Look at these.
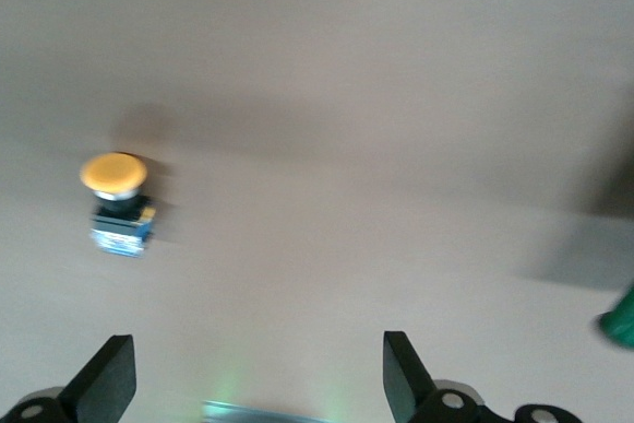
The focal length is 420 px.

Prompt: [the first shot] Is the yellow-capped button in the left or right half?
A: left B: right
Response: A

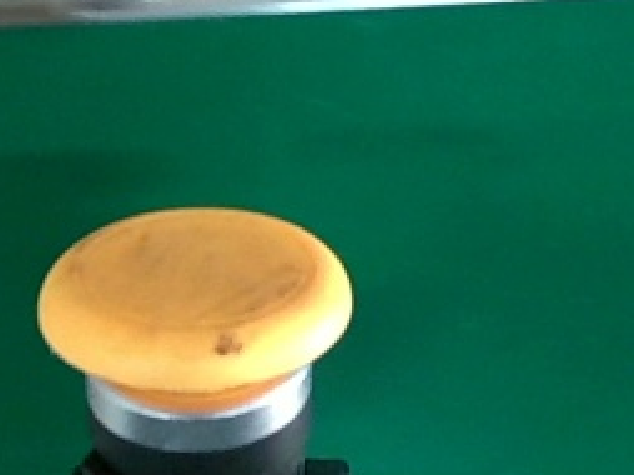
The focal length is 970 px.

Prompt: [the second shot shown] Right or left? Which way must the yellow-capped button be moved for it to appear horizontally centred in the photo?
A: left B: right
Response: B

